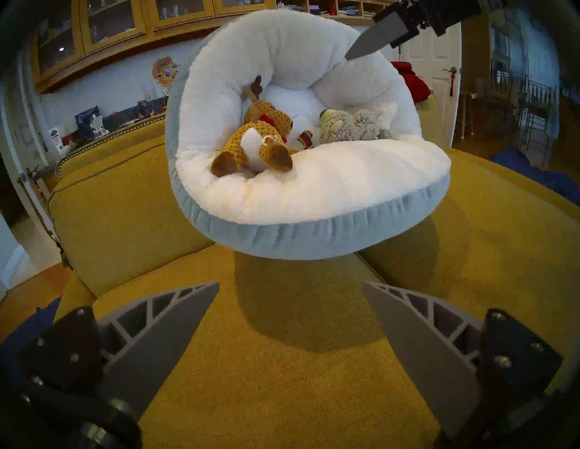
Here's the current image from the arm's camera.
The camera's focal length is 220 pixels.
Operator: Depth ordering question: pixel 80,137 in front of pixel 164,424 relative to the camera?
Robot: no
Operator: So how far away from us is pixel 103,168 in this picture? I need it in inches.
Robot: 17.9 inches
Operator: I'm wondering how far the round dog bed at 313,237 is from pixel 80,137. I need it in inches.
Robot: 75.7 inches
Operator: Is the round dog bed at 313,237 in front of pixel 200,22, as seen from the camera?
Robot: yes
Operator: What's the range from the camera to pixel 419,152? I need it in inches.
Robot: 11.9 inches
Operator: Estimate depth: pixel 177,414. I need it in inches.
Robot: 8.5 inches
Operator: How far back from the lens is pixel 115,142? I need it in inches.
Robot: 22.7 inches
